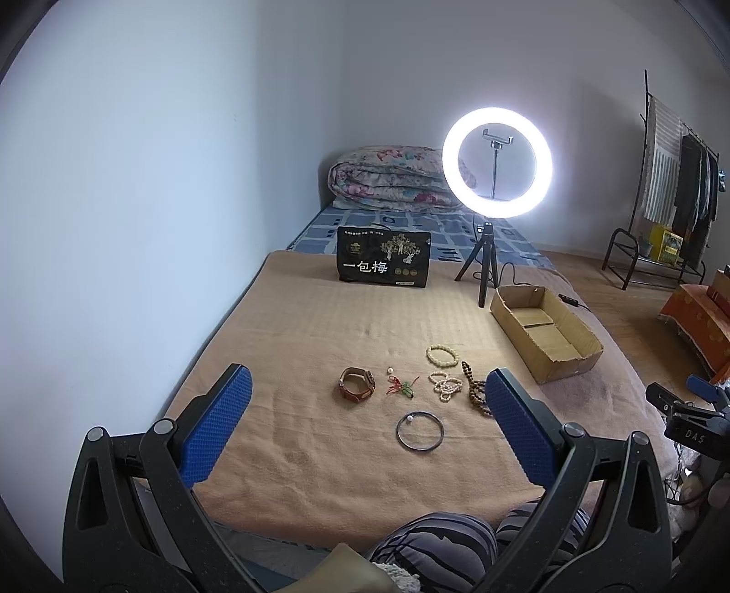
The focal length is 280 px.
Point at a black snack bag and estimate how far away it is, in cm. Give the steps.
Location: (383, 258)
Edge pixels: (336, 252), (429, 260)
Size in the image = √((429 − 336)² + (260 − 252)²) = 93 px
Actual size ≈ 23.8 cm
Distance = focal length × actual size / size in the image = 280 × 23.8 / 93 = 71.7 cm
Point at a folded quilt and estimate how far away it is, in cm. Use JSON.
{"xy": [393, 178], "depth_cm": 131.1}
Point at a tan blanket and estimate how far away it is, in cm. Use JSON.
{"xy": [297, 329], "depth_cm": 56.7}
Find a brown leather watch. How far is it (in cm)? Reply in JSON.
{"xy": [357, 386], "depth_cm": 44.6}
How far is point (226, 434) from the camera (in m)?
0.082
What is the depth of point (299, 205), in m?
1.073
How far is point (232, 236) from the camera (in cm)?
60.5
